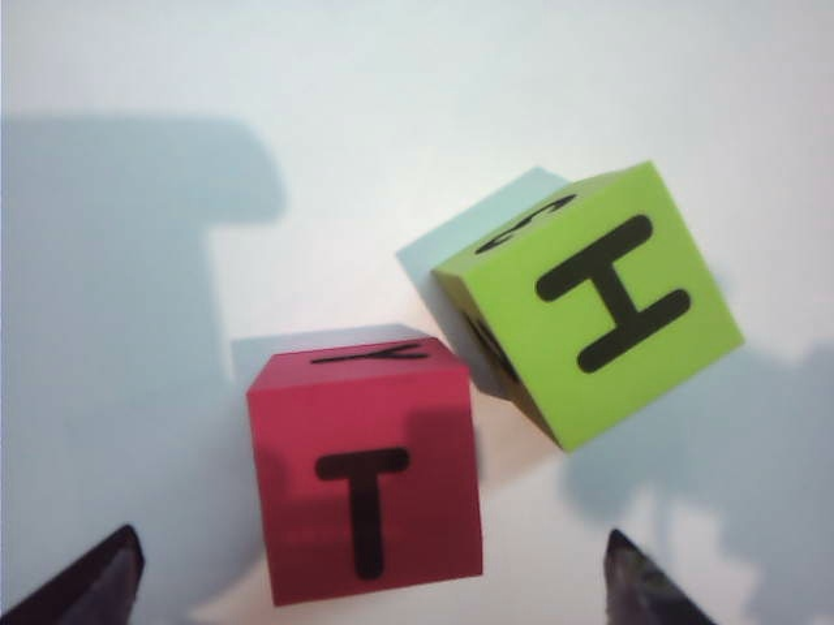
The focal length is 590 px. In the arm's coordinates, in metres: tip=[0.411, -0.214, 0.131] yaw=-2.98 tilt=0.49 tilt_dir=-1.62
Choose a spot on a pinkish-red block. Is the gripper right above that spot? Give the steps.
Pinkish-red block: at (362, 439)
Spot straight below the gripper: (368, 476)
Error right in the picture ≈ -0.002 m
Error up in the picture ≈ 0.009 m
Picture right, in the arm's axes = (cos(yaw), sin(yaw)) = (cos(-2.98), sin(-2.98)) = (-0.987, -0.161)
Picture up, in the arm's axes = (-sin(yaw), cos(yaw)) = (0.161, -0.987)
Move = error right × picture right + error up × picture up = -0.002 × (-0.987, -0.161) + 0.009 × (0.161, -0.987) = (0.003, -0.009) m
New position = tip + move = (0.411, -0.214) + (0.003, -0.009) = (0.414, -0.223) m
Length of the move = √(0.003² + (-0.009)²) = 0.009 m
Lined up (within 0.02 m)? 0.009 < 0.02, so yes
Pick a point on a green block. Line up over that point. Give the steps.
Green block: at (592, 302)
Spot straight below the gripper: (368, 476)
Error right in the picture ≈ 0.051 m
Error up in the picture ≈ 0.040 m
Picture right, in the arm's axes = (cos(yaw), sin(yaw)) = (cos(-2.98), sin(-2.98)) = (-0.987, -0.161)
Picture up, in the arm's axes = (-sin(yaw), cos(yaw)) = (0.161, -0.987)
Move = error right × picture right + error up × picture up = 0.051 × (-0.987, -0.161) + 0.040 × (0.161, -0.987) = (-0.044, -0.048) m
New position = tip + move = (0.411, -0.214) + (-0.044, -0.048) = (0.367, -0.262) m
Length of the move = √((-0.044)² + (-0.048)²) = 0.065 m
Lined up already (within 0.02 m)? 0.065 ≥ 0.02, so no
